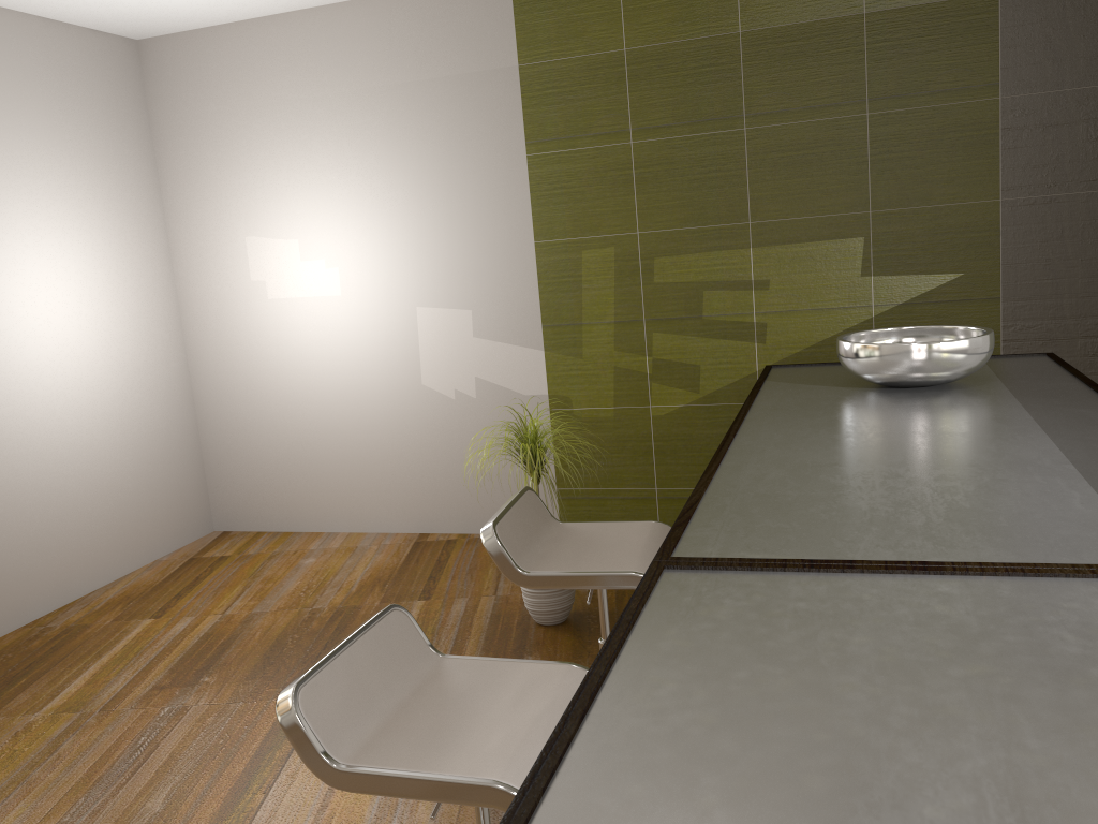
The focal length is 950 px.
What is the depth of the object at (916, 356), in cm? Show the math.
Endpoints: (840, 359), (993, 351)
Actual size ≈ 32.8 cm
Size in the image = √((993 - 840)² + (359 - 351)²) = 153 px
Depth = focal length × actual size / size in the image = 950 × 32.8 / 153 = 203.7 cm
